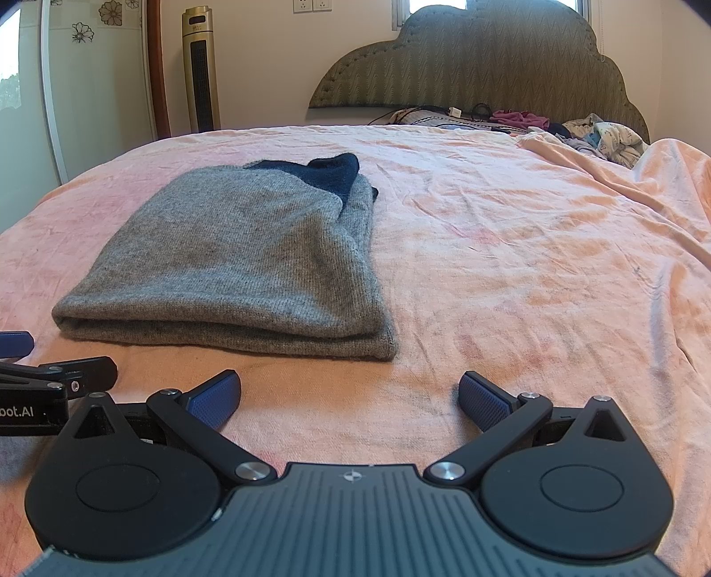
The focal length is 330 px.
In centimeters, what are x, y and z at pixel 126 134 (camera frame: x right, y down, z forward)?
(-96.1, -69.7, 104.1)

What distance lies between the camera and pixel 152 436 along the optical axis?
0.245ft

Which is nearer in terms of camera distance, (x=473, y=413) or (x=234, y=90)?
(x=473, y=413)

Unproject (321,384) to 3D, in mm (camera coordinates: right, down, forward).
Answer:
(-14, 39, 142)

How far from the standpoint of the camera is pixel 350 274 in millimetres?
160

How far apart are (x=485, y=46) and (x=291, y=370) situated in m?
1.635

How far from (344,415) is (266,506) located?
8.4cm

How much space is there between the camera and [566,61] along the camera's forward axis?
1071mm

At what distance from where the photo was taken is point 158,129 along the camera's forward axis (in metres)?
1.266

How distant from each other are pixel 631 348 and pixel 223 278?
0.244 m

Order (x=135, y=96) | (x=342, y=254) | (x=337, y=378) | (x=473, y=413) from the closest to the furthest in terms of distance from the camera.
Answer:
1. (x=473, y=413)
2. (x=337, y=378)
3. (x=342, y=254)
4. (x=135, y=96)

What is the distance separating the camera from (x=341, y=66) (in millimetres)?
1180

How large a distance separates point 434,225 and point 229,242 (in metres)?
0.163

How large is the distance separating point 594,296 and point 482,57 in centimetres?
150.6

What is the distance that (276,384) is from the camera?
0.464 feet

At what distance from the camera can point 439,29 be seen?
1.060m

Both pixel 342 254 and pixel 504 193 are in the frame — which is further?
pixel 504 193

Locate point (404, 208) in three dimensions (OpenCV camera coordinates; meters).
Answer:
(0.048, -0.082, 0.295)

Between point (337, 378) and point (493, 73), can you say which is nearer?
point (337, 378)

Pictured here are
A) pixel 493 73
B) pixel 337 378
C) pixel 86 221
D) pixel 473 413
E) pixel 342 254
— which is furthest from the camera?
pixel 493 73

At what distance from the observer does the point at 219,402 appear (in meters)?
0.107

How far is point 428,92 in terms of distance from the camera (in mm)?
1248

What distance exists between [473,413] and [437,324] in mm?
64
